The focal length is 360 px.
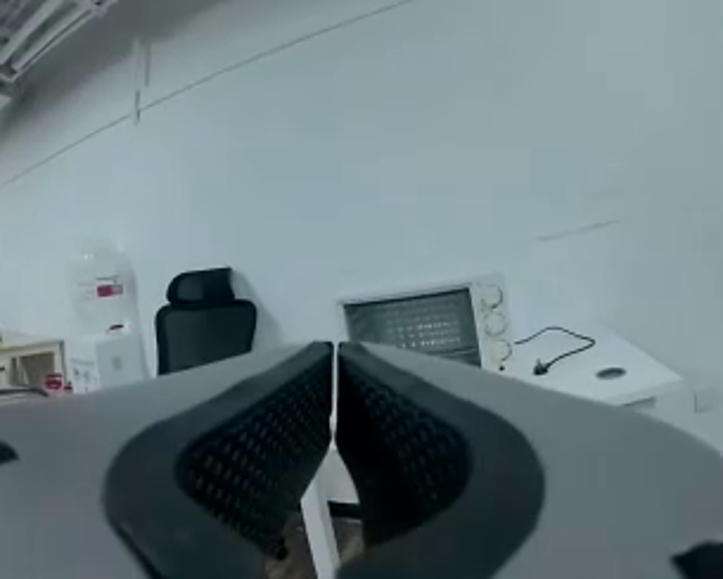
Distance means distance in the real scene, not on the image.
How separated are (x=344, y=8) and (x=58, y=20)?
74.65 inches

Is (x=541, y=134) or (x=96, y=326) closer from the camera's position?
(x=541, y=134)

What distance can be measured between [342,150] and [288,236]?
1.369 ft

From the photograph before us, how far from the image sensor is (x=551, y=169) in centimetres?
109.1

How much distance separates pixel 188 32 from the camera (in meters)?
1.51

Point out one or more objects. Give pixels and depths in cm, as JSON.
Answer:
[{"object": "toaster oven", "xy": [420, 319], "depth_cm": 107.6}]

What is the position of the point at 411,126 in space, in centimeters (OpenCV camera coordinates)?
(19.4, -59.3, 122.0)

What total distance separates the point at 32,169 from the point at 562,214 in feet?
11.80

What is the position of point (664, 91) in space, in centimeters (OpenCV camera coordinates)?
(109.5, -60.4, 91.1)

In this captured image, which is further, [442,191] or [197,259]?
[197,259]

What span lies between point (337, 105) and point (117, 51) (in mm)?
1818

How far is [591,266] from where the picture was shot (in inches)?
43.21

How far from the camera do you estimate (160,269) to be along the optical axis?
1.70m

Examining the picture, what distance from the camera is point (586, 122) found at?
1024 millimetres

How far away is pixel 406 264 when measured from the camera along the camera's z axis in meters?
1.30

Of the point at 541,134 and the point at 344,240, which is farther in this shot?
the point at 344,240

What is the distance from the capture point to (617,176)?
1024mm

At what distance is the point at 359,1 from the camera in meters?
1.20
